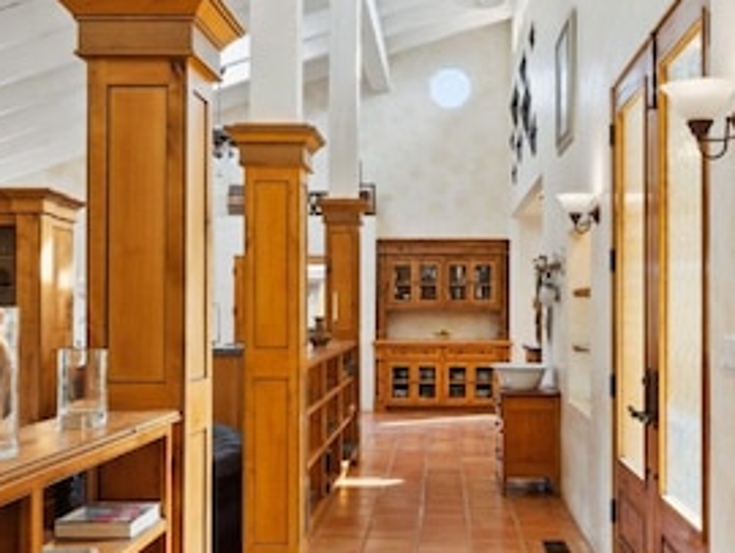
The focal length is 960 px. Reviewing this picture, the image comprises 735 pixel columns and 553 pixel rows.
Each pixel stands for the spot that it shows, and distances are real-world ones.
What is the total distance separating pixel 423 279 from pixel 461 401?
5.57 ft

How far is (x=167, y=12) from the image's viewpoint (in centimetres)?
272

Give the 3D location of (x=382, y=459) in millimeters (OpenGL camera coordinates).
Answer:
(150, -1628, -8473)

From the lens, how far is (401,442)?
9482 millimetres

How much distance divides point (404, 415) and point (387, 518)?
610 centimetres

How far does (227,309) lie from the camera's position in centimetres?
1341

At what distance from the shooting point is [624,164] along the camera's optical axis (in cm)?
466

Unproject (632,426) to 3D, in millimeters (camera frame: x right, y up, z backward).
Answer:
(1237, -696, -4332)

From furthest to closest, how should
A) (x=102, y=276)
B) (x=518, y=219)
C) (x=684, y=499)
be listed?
(x=518, y=219) > (x=684, y=499) > (x=102, y=276)

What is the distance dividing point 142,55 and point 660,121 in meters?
2.14

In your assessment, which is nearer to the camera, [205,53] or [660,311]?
[205,53]

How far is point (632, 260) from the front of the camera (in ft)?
14.7

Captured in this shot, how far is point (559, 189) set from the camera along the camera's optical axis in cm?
688

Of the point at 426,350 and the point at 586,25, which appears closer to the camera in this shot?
the point at 586,25

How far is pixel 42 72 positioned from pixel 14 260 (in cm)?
417

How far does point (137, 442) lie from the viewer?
2.40 metres

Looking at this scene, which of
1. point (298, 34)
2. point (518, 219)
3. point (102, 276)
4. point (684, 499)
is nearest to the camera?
point (102, 276)

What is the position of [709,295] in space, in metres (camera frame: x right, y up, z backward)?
(1.08, -0.06, -2.94)

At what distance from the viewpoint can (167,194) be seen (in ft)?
8.90

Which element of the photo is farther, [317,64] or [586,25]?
[317,64]

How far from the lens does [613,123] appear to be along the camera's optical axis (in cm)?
485

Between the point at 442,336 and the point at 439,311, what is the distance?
33 centimetres

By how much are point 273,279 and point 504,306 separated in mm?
7909
